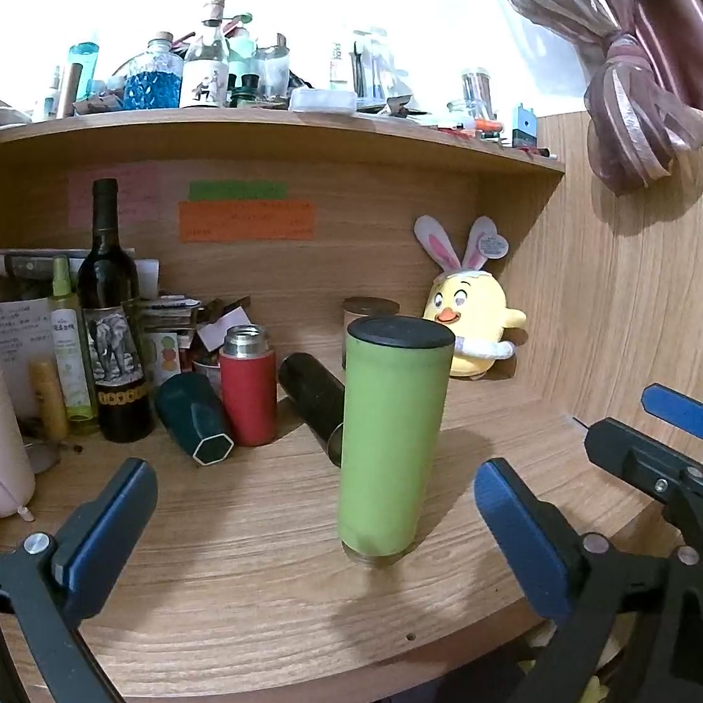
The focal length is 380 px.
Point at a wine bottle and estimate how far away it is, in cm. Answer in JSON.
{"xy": [106, 280], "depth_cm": 35.1}
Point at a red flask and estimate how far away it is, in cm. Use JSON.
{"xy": [245, 356], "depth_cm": 38.5}
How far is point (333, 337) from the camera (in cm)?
65.8
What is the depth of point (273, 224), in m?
0.567
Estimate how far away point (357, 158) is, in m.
0.516
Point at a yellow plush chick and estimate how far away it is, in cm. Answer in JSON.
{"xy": [467, 299], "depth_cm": 56.2}
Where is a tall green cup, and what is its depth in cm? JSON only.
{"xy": [398, 356], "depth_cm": 20.1}
